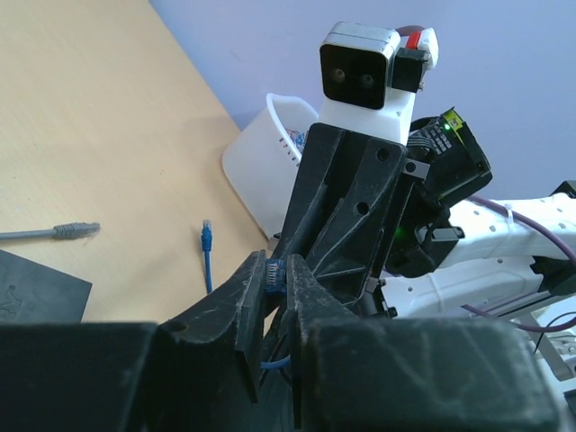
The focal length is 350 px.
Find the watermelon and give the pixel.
The camera can't see the watermelon from here.

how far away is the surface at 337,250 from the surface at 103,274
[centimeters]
Going straight from the surface at 103,274 to the surface at 337,250 covers 26.1 centimetres.

